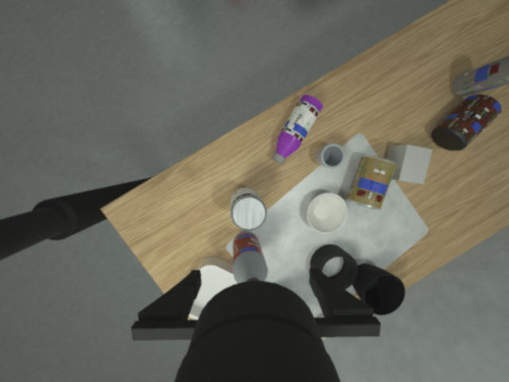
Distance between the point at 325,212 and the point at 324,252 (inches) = 3.8
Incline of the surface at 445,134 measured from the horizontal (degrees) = 89
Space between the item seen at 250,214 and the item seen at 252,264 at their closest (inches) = 1.6
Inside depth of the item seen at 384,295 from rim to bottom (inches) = 2.9
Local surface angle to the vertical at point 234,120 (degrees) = 90
